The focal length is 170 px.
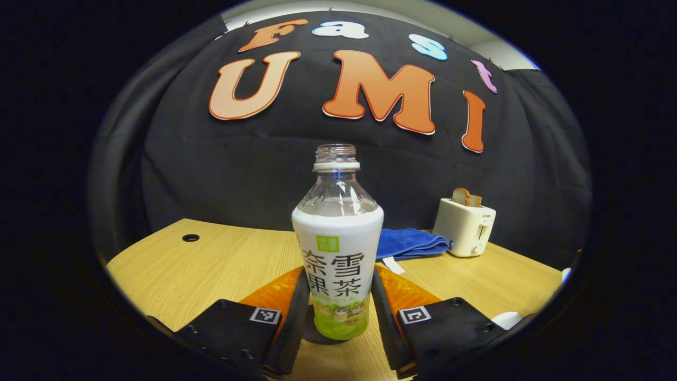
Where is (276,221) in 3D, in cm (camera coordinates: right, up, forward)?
(-19.3, -9.7, 49.8)

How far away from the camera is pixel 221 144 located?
414mm

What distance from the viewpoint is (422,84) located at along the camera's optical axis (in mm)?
417

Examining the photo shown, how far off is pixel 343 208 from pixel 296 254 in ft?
1.129

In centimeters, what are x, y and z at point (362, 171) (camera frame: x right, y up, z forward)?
(7.1, 7.5, 47.8)

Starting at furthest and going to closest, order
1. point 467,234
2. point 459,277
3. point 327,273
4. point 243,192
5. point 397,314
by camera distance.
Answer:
point 243,192, point 467,234, point 459,277, point 327,273, point 397,314

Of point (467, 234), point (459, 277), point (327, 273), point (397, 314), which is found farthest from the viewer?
point (467, 234)

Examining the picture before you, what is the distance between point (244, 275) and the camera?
0.839ft

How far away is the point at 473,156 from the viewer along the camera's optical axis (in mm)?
504

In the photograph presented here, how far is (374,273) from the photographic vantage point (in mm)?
119

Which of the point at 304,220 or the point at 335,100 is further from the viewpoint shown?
the point at 335,100

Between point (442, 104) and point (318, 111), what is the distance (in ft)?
1.490

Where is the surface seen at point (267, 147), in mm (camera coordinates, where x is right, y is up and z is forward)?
(-199, 152, 435)

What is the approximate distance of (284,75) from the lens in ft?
1.247

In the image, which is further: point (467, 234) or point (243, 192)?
point (243, 192)

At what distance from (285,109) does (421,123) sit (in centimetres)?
42.2

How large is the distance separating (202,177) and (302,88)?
1.474 ft

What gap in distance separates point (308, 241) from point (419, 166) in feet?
1.696

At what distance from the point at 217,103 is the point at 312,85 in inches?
12.77

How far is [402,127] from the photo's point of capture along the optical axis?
1.478ft

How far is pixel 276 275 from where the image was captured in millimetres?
280

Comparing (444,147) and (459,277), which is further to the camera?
(444,147)

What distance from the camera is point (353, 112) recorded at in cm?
42.5
